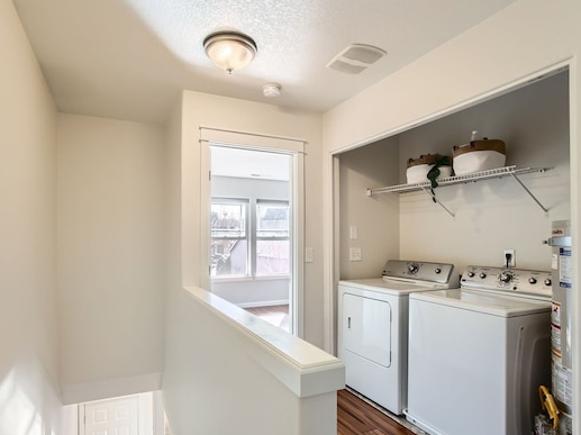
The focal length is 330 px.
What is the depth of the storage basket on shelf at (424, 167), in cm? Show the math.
Edges: (405, 172), (451, 162)
Real size ≈ 37.0 cm
Apparent size = √((451 − 405)² + (172 − 162)²) = 47 px
Distance = focal length × real size / apparent size = 330 × 37.0 / 47 = 259.8 cm
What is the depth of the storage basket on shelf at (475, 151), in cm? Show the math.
Edges: (452, 153), (505, 153)
Real size ≈ 35.7 cm
Apparent size = 505 − 452 = 53 px
Distance = focal length × real size / apparent size = 330 × 35.7 / 53 = 222.3 cm
